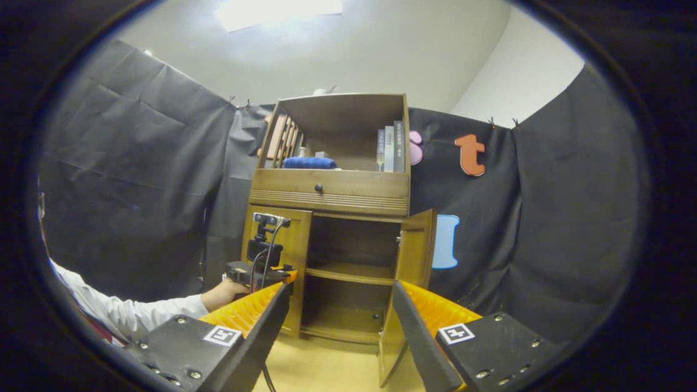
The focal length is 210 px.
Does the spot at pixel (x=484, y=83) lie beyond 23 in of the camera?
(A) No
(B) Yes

(B)

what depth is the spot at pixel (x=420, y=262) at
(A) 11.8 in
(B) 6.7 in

(A)

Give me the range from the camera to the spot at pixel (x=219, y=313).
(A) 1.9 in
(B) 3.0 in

(B)

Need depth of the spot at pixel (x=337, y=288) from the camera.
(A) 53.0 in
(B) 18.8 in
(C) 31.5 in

(C)

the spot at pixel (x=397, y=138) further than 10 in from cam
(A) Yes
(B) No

(A)

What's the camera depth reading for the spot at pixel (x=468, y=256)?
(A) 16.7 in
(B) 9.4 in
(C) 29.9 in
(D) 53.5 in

(C)

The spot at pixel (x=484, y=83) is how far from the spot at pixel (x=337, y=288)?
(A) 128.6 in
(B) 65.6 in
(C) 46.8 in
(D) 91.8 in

(D)

